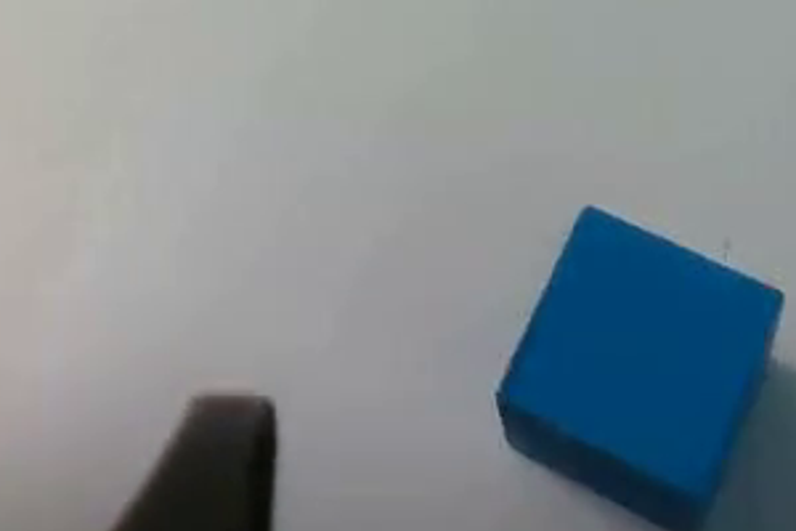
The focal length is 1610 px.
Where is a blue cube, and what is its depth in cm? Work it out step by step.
Location: (638, 367)
Edge pixels: (587, 486), (691, 250)
Size in the image = sqrt((691 - 587)^2 + (486 - 250)^2) = 258 px
Physical size: about 6.3 cm
Depth = focal length * physical size / size in the image = 1610 * 6.3 / 258 = 39.3 cm
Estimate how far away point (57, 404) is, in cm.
42.8
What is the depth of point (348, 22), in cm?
46.6
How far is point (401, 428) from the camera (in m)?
0.412
